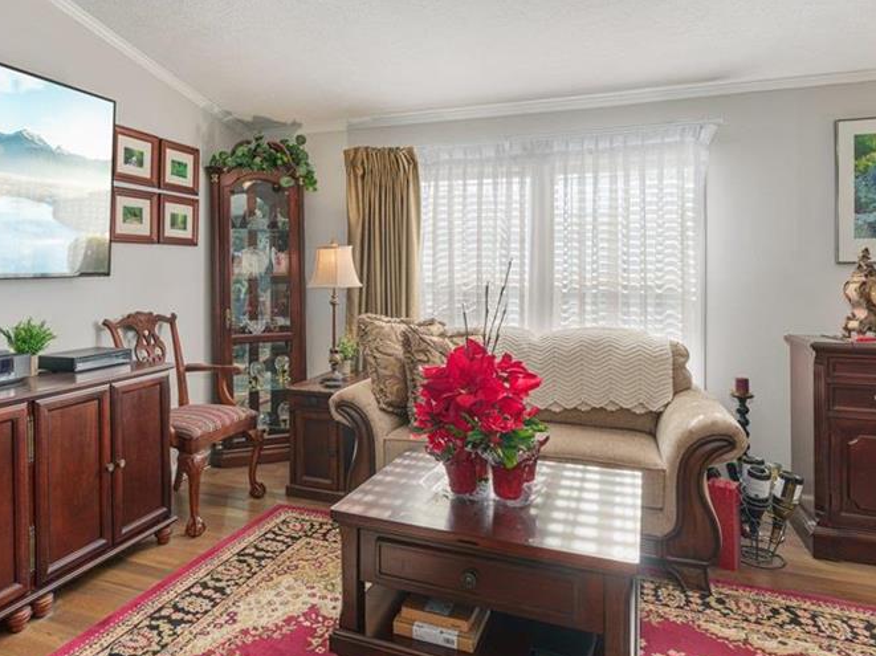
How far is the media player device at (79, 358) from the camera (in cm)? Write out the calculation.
Edges: (37, 366), (132, 355)
Real span ≈ 42.3 cm
Span in pixels = √((132 − 37)² + (366 − 355)²) = 96 px
Focal length ≈ 600 px
Distance = focal length × real span ÷ span in pixels = 600 × 42.3 ÷ 96 = 264.4 cm
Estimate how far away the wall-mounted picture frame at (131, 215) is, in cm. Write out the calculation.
Edges: (133, 189), (133, 243)
Real span ≈ 28.4 cm
Span in pixels = 243 − 189 = 54 px
Distance = focal length × real span ÷ span in pixels = 600 × 28.4 ÷ 54 = 315.6 cm
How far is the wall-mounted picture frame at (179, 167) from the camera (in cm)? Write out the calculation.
Edges: (179, 143), (179, 192)
Real span ≈ 27.8 cm
Span in pixels = 192 − 143 = 49 px
Distance = focal length × real span ÷ span in pixels = 600 × 27.8 ÷ 49 = 340.4 cm
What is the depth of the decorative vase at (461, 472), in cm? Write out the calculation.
Edges: (462, 447), (462, 497)
Real span ≈ 15.6 cm
Span in pixels = 497 − 447 = 50 px
Distance = focal length × real span ÷ span in pixels = 600 × 15.6 ÷ 50 = 187.2 cm
